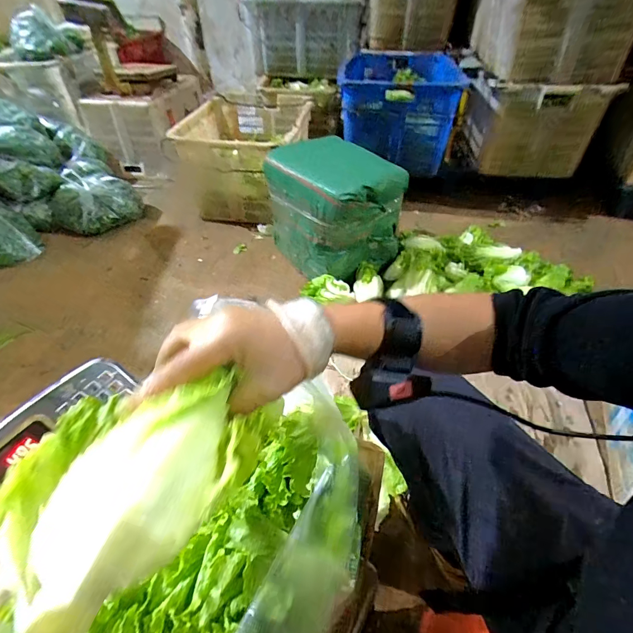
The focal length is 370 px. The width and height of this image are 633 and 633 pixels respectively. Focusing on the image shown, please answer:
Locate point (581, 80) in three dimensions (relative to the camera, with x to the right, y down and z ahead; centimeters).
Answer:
(111.3, -99.1, 154.5)

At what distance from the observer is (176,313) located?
47.55 inches

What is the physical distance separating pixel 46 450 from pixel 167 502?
10.7cm

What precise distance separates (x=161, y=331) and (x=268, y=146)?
0.728m

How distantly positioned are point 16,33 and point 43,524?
2.458 meters

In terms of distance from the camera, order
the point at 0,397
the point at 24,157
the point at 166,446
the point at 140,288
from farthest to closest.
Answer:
the point at 24,157 → the point at 140,288 → the point at 0,397 → the point at 166,446

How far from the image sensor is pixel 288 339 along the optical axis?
26.5 centimetres

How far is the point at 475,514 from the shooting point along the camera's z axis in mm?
423

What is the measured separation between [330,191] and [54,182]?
4.073 feet

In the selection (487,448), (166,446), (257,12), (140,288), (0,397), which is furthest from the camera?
(257,12)

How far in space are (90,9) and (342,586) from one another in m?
2.134

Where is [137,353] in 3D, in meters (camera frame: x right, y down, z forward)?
(-0.516, 0.105, 1.073)

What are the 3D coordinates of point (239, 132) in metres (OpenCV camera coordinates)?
(-0.402, -0.961, 1.927)

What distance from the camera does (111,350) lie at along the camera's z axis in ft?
3.455

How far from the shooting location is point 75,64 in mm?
1732

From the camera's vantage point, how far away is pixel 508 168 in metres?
1.841

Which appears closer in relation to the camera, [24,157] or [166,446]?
[166,446]

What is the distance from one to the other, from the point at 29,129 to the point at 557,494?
2103 mm

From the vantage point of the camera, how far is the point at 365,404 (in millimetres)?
307

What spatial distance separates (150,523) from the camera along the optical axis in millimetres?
183

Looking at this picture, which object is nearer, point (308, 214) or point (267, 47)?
point (308, 214)

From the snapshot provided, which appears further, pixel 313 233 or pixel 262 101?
pixel 262 101

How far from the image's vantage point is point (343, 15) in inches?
76.20
